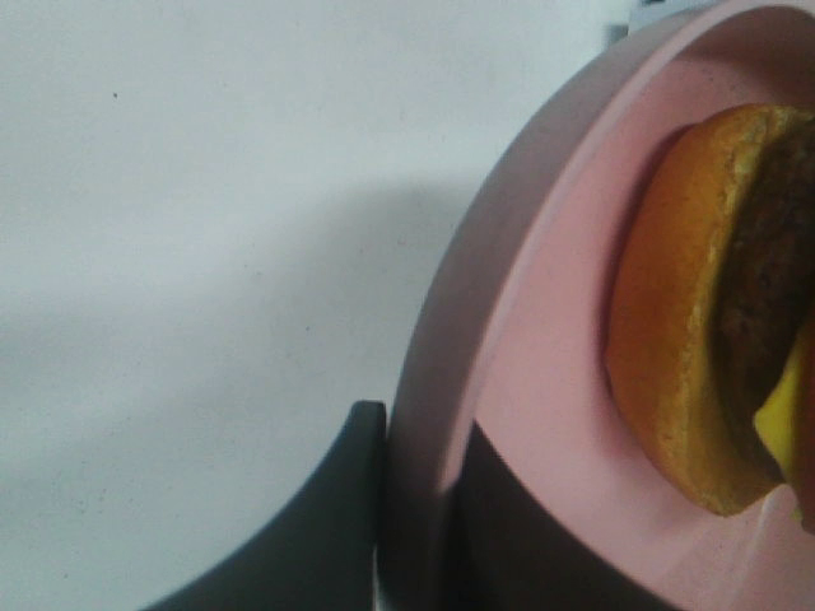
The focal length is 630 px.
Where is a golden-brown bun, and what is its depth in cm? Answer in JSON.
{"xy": [657, 350], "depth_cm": 14.5}
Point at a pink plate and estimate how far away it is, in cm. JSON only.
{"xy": [567, 171], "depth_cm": 8.9}
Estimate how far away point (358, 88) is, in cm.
27.6
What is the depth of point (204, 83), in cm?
23.5
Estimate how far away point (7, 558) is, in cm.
21.8
